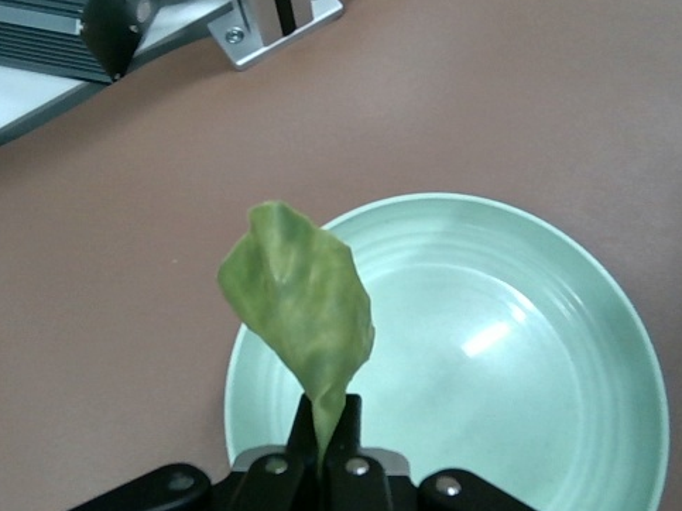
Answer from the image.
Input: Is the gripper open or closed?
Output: The gripper is closed on the base of a leaf.
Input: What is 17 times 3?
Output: It's 51
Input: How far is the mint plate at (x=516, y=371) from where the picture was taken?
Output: 10.3 in.
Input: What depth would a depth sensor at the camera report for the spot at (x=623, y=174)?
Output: 11.7 in.
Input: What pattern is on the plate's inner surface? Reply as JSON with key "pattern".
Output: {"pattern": "concentric rings"}
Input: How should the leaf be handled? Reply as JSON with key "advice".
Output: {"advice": "Hold it gently so it doesn't get crushed or torn."}
